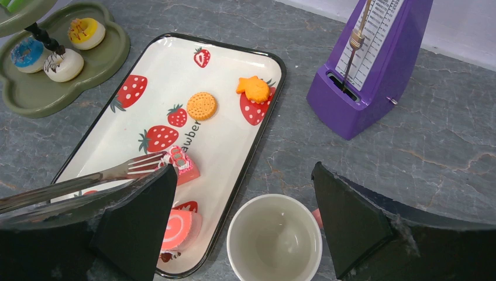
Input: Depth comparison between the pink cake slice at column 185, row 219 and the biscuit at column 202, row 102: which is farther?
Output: the biscuit
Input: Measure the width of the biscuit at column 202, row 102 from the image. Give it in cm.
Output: 4.9 centimetres
